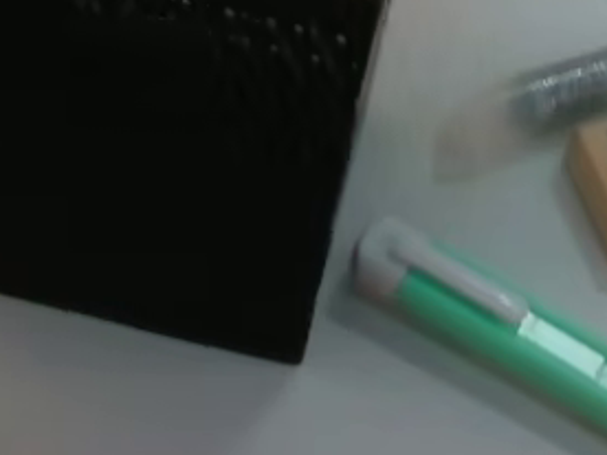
At what distance from the camera does the surface at column 146, row 394 appear in millimeters? Reply in plain English.
Answer:
Close to 268 mm.
Which is the closer of the two, the surface at column 221, row 47 or the surface at column 190, row 409? Reply in plain English.
Answer:
The surface at column 221, row 47 is in front.
What's the camera depth reading for the surface at column 524, row 117 in millimeters? Reply in plain English.
Answer:
Close to 317 mm.
distance from camera to the surface at column 423, row 445 in millimeters? Reply in plain English.
Answer:
269 mm or so.
distance from camera to the surface at column 390, row 216 in millimeters? Reply in plain English.
Answer:
Its depth is about 298 mm.
What is the distance between the camera and the surface at column 599, row 245 in millimeters? Reply in plain English.
Answer:
Depth: 299 mm.
